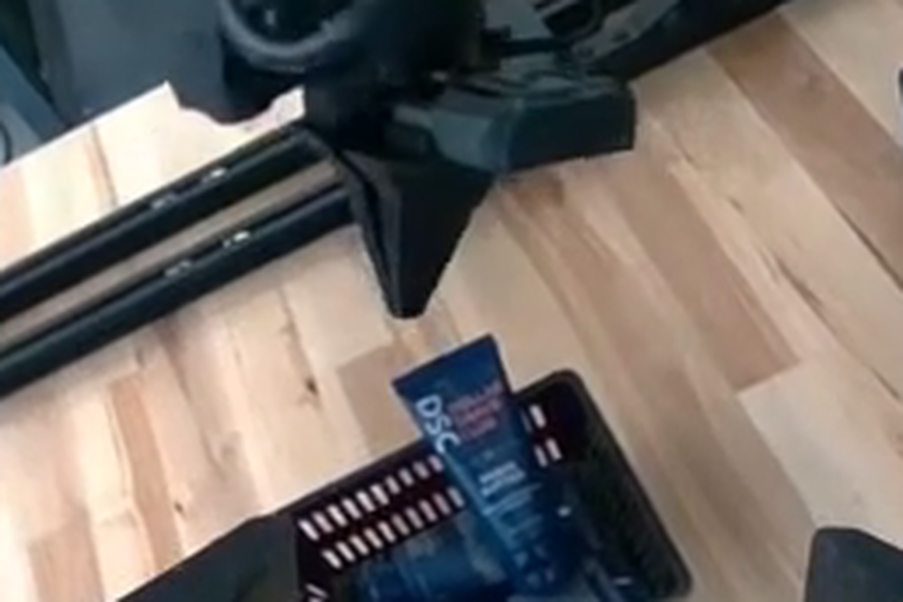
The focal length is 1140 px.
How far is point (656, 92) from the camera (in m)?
0.622
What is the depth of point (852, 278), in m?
0.526
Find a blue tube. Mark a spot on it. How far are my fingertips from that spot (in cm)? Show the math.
Where the fingertips would meet: pixel (557, 596), depth ≈ 11.0 cm
Blue tube: pixel (456, 393), depth ≈ 44.4 cm
Ahead = object depth − fingertip depth = 44.4 − 11.0 = 33.4 cm
Right of the fingertips ≈ -0.8 cm
Down from the fingertips ≈ -2.1 cm
Distance = √(ahead² + right² + down²) = √(33.4² + (-0.8)² + (-2.1)²) = 33.5 cm
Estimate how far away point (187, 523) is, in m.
0.568
